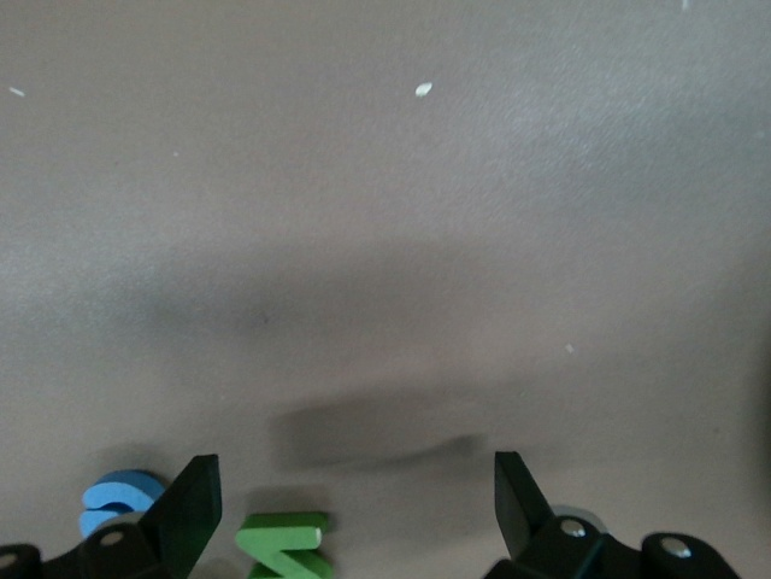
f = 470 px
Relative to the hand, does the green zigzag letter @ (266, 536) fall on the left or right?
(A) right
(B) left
B
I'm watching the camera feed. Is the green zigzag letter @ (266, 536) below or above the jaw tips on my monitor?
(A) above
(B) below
B
